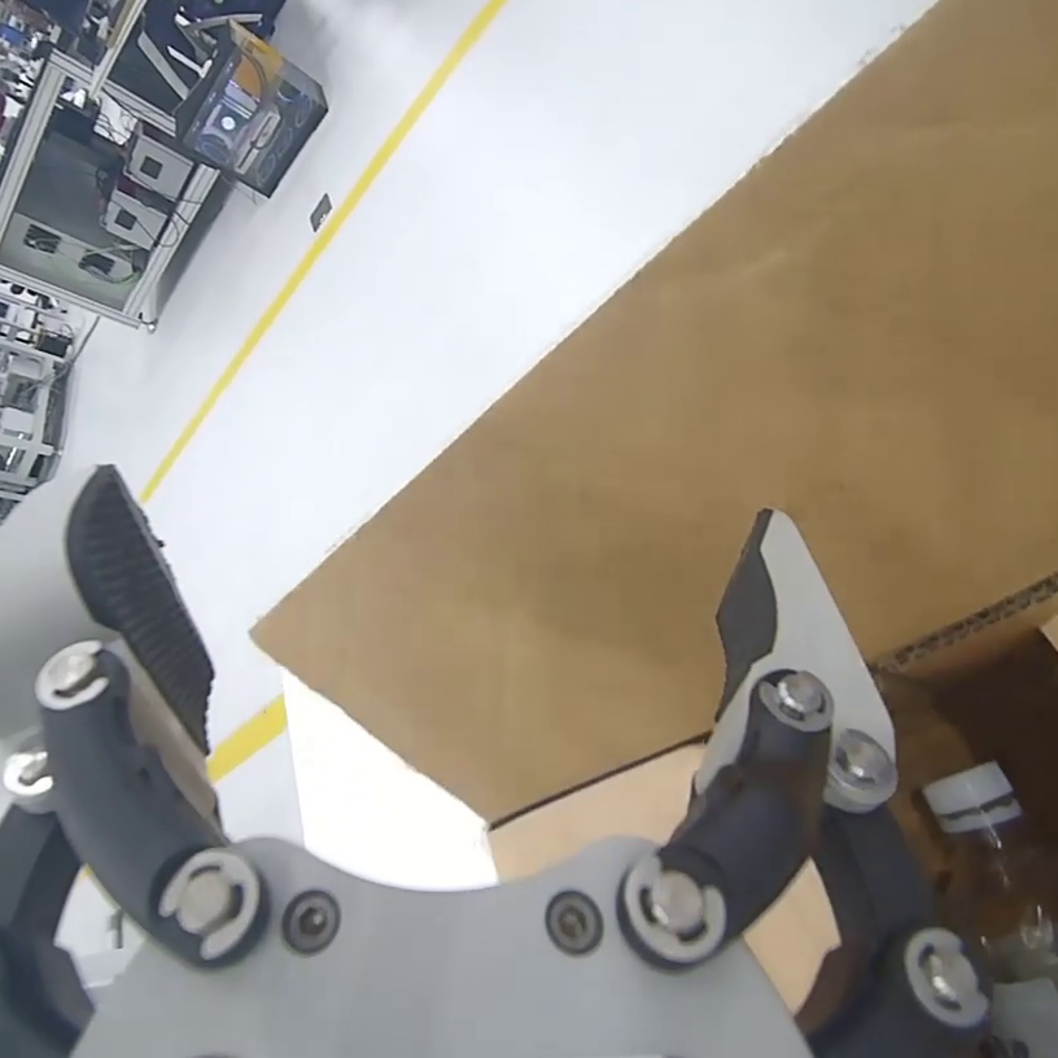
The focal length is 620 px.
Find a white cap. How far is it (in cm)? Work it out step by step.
Pixel: (973, 800)
Edges: (935, 814), (1012, 785)
Span in the image = sqrt((1012 - 935)**2 + (814 - 785)**2) = 82 px
True span ~ 2.9 cm
Distance = focal length * true span / span in the image = 620 * 2.9 / 82 = 21.9 cm
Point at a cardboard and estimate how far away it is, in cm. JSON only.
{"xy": [996, 315], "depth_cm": 11.4}
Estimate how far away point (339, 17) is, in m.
2.556
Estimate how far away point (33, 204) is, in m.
2.900
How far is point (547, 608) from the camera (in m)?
0.176
